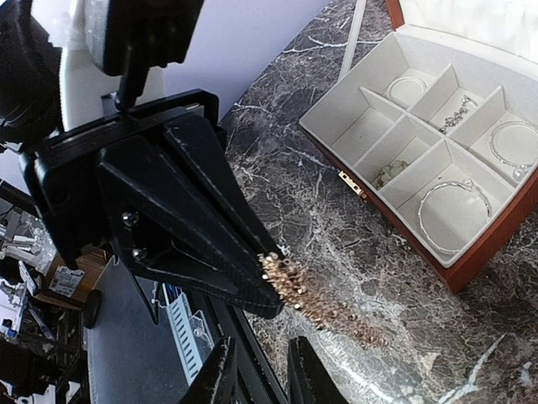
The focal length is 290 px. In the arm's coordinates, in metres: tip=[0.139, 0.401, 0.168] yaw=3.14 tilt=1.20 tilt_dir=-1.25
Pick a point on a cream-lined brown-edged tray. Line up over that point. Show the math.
Cream-lined brown-edged tray: at (464, 193)
Where the gripper would land: (389, 359)
Gap right in the image ≈ 0.100 m
Gap up in the image ≈ 0.114 m
Image right, in the arm's axes = (cos(yaw), sin(yaw)) = (cos(3.14), sin(3.14)) = (-1.000, 0.002)
Image up, in the arm's axes = (-sin(yaw), cos(yaw)) = (-0.002, -1.000)
Move = gap right × image right + gap up × image up = 0.100 × (-1.000, 0.002) + 0.114 × (-0.002, -1.000) = (-0.100, -0.114) m
Target = tip + move = (0.139, 0.401) + (-0.100, -0.114) = (0.039, 0.287) m
Length of the move = √((-0.100)² + (-0.114)²) = 0.152 m
Lined up before the move (within 0.02 m)? 0.152 ≥ 0.02, so no
